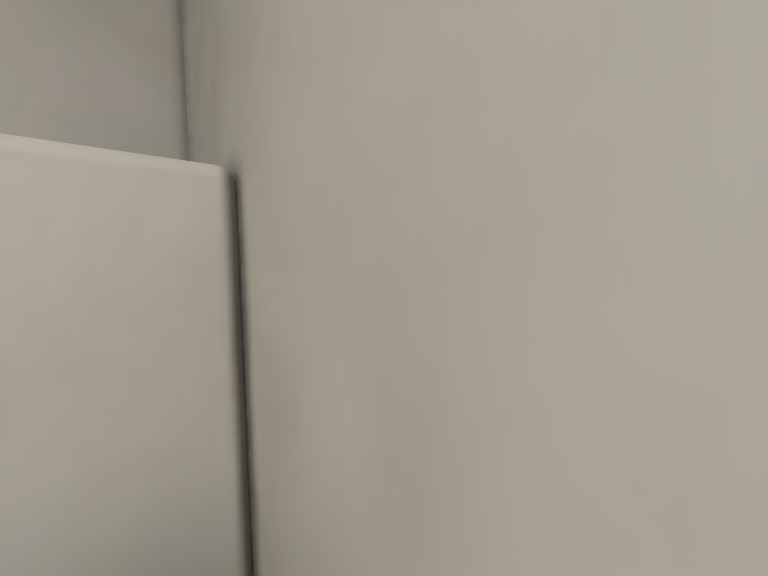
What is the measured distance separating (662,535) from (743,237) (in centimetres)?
11.2

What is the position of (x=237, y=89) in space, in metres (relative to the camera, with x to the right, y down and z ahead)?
(-0.241, -0.327, 0.571)

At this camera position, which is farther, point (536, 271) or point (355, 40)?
point (355, 40)

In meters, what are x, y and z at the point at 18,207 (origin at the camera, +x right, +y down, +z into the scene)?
(-0.460, -0.101, 0.437)

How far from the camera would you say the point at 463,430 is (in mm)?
210

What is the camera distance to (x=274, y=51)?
430 mm

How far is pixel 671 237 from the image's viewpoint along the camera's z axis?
0.12 m

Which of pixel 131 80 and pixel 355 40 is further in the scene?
pixel 131 80

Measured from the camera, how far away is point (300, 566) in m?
0.44

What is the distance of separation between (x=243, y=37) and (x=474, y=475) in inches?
25.56

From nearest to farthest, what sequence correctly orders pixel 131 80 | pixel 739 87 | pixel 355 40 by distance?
pixel 739 87 < pixel 355 40 < pixel 131 80

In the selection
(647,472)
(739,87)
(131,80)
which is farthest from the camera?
(131,80)

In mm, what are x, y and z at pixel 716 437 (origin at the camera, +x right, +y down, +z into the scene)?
(113, 51, 118)

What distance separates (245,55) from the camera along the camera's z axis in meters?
0.53

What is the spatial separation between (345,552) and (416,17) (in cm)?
45.5

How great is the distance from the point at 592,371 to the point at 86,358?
604mm

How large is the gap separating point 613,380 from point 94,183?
24.64 inches

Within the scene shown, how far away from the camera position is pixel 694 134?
0.390ft

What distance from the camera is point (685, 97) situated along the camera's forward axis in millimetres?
120

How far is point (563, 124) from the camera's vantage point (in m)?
0.15

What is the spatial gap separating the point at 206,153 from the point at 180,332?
1.547 ft

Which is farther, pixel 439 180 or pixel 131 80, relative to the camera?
pixel 131 80

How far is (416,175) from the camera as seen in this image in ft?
0.76
